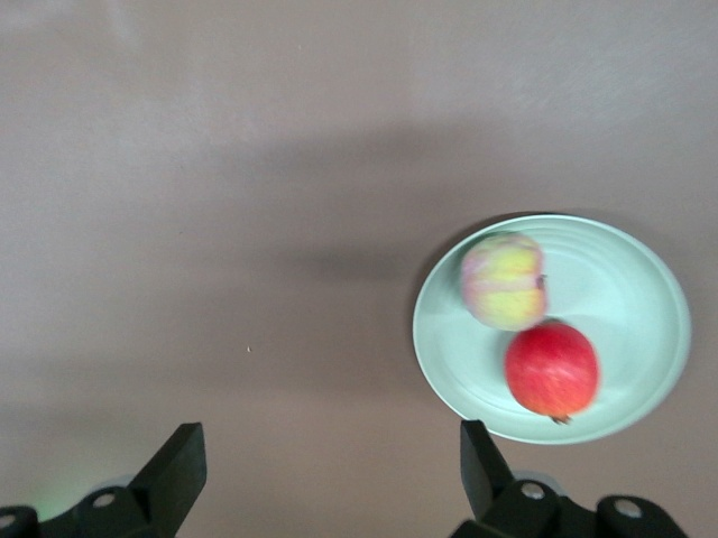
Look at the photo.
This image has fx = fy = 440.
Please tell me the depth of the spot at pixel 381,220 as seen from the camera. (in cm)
40.9 cm.
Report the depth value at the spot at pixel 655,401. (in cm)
Maybe 36.7 cm.
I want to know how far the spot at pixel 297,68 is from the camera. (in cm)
Somewhere near 38.4 cm.
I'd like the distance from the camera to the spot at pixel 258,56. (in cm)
It's roughly 38.9 cm from the lens.
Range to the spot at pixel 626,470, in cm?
It's about 42.5 cm away.
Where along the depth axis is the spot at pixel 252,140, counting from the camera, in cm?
41.7 cm from the camera.
